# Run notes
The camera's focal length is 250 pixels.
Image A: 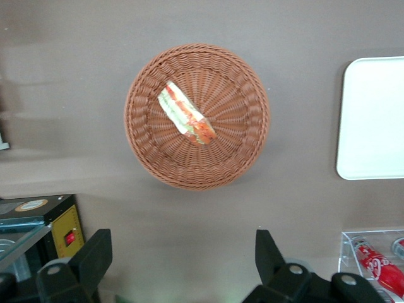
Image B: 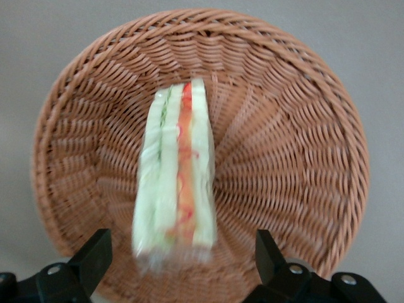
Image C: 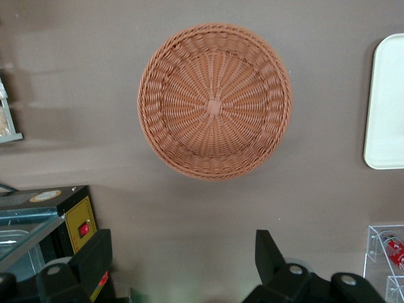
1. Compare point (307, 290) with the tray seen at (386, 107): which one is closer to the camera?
Point (307, 290)
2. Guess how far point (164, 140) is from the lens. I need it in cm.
Around 50.7 cm
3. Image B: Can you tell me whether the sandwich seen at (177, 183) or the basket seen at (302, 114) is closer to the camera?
The sandwich
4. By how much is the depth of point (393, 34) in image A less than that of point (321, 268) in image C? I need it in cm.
9.6 cm
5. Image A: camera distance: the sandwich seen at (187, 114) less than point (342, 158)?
Yes
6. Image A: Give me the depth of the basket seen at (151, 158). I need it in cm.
Around 52.6 cm
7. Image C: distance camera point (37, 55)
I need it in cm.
Around 51.5 cm
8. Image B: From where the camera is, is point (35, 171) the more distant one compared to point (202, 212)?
Yes
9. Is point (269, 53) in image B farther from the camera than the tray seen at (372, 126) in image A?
No
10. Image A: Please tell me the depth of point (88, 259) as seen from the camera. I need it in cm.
Around 11.9 cm
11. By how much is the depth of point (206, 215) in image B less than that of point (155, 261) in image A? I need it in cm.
48.4 cm
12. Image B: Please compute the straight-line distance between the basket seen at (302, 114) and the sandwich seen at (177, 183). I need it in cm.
Around 13.6 cm
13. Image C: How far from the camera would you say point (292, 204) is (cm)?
Around 56.1 cm
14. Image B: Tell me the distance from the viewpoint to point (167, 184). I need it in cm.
Around 15.4 cm
